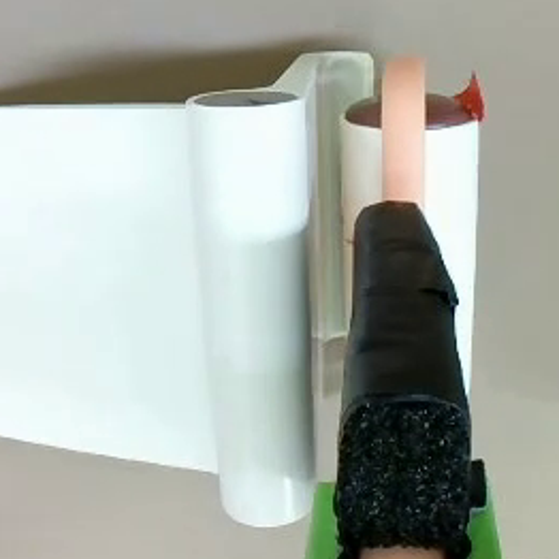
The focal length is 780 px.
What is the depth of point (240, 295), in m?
0.170
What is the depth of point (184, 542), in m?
0.290
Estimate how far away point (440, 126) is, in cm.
20.5
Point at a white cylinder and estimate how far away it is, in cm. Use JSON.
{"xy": [246, 137], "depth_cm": 15.6}
